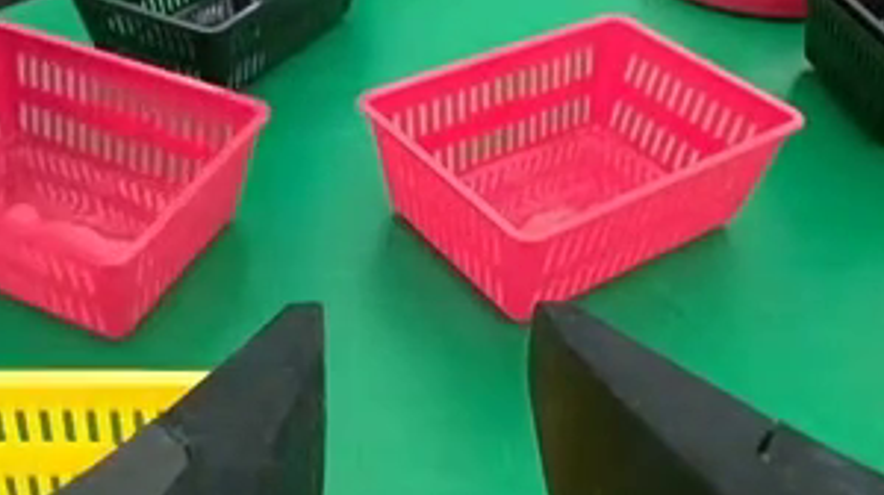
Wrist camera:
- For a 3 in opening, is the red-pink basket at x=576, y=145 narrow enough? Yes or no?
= No.
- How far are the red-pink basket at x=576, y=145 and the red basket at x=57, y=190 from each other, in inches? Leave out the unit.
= 9.7
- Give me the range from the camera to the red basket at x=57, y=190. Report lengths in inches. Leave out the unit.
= 17.1
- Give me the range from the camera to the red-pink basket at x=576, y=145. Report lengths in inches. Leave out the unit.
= 18.2
